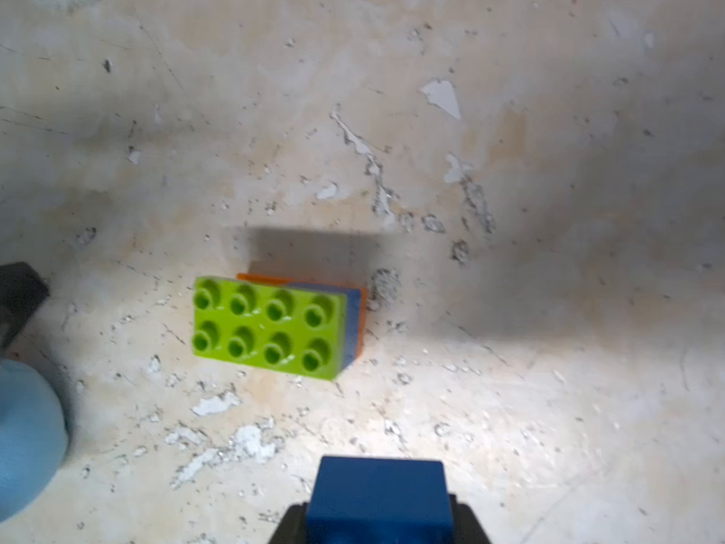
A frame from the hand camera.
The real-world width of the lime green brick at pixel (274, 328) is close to 1.2 inches.
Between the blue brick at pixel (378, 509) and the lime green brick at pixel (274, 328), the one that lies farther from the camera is the lime green brick.
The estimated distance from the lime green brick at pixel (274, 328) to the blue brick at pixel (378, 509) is 3.4 inches.
